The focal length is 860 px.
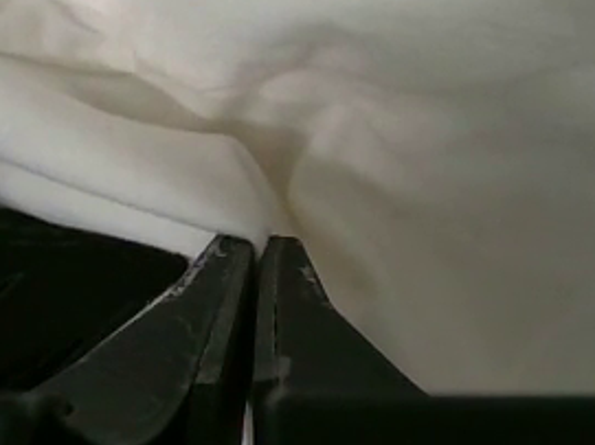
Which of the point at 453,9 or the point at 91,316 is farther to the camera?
the point at 91,316

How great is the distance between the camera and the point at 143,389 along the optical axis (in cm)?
8.3

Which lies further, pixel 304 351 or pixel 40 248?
pixel 40 248

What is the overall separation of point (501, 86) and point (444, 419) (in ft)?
0.425

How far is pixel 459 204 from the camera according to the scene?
0.175 m

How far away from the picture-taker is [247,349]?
0.122m

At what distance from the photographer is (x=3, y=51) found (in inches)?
7.73

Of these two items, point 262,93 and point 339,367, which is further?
point 262,93

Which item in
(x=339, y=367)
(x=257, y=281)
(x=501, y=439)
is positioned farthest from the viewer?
(x=257, y=281)

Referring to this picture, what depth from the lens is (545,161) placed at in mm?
163

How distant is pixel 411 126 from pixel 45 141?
0.270 ft

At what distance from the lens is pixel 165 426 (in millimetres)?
69

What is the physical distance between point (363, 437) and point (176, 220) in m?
0.157

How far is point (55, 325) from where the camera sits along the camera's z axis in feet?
0.633

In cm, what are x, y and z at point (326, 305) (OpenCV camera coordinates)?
(0.4, 1.0, 11.0)

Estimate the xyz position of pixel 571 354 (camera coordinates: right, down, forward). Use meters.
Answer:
(0.057, 0.027, 0.180)

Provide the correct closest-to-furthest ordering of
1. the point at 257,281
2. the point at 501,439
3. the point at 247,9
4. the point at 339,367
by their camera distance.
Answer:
the point at 501,439
the point at 339,367
the point at 257,281
the point at 247,9

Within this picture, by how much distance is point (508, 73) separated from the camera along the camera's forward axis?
0.153 metres

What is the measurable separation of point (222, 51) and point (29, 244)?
60mm

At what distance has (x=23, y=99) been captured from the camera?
19.4 cm

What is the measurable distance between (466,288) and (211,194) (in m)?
0.058

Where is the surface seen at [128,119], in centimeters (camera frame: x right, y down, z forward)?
(-3.8, -2.3, 19.1)

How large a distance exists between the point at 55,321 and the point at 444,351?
86 mm
